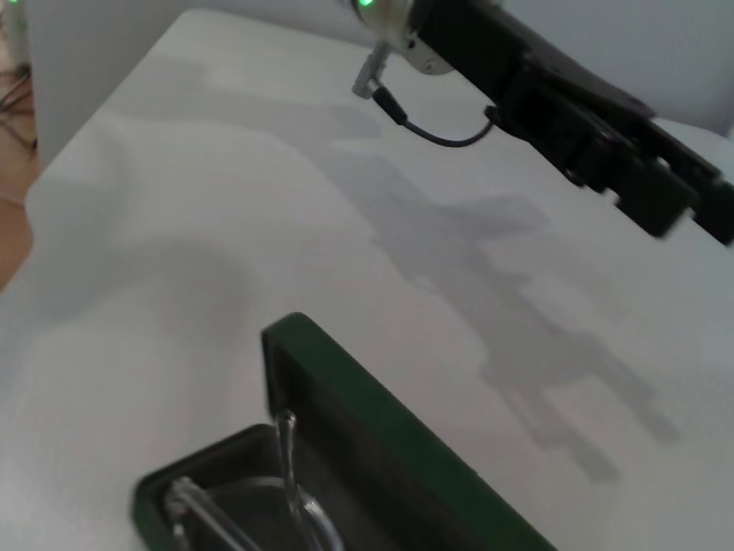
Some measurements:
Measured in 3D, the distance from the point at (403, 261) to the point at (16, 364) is 23.3 cm.
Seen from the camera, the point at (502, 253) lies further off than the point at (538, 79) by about 20.2 cm.
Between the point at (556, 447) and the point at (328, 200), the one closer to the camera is the point at (556, 447).
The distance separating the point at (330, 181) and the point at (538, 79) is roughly 24.3 cm.
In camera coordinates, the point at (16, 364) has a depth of 31.8 cm.
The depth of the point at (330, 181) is 51.2 cm.
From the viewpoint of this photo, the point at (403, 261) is 45.6 cm away.
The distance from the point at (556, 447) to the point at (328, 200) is 23.1 cm.
